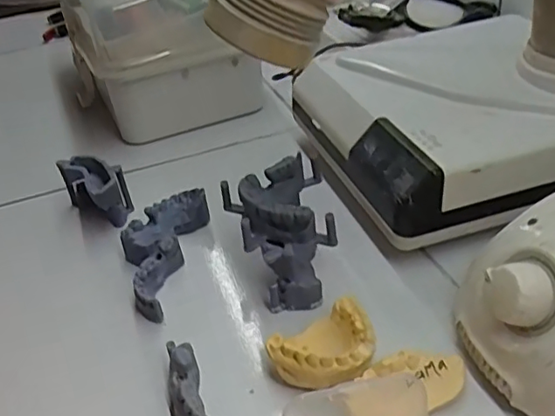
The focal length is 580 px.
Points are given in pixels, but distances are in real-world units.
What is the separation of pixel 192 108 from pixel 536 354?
37.8cm

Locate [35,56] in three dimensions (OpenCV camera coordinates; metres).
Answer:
(-0.295, -0.185, 0.696)

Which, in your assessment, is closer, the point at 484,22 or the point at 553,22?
the point at 553,22

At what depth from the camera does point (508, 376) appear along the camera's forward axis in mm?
273

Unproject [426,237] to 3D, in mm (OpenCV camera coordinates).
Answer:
(89, 18, 354)

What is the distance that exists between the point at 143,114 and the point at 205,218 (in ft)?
0.562

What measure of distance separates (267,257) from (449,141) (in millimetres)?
133

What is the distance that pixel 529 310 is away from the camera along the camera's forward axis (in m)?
0.258

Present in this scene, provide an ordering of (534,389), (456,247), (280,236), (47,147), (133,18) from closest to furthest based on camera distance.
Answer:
(534,389)
(280,236)
(456,247)
(133,18)
(47,147)

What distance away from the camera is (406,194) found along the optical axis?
0.338m

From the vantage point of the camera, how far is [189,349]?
11.89 inches

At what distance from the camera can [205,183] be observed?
0.525 metres

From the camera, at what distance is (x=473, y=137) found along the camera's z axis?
1.161 feet

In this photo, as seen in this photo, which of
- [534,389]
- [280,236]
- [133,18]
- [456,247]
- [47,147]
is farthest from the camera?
[47,147]

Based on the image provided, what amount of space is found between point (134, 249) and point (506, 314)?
0.230 metres

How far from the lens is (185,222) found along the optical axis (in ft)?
1.345

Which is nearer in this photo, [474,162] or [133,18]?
[474,162]

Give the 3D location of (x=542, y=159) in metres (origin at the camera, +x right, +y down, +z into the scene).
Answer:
(0.154, -0.028, 0.345)

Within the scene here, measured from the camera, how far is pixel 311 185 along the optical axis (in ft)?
1.213

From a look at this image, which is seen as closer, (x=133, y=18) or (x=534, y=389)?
(x=534, y=389)

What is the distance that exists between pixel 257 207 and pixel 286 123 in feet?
0.722

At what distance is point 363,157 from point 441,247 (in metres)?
0.075

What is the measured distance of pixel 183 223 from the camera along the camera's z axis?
0.410 meters
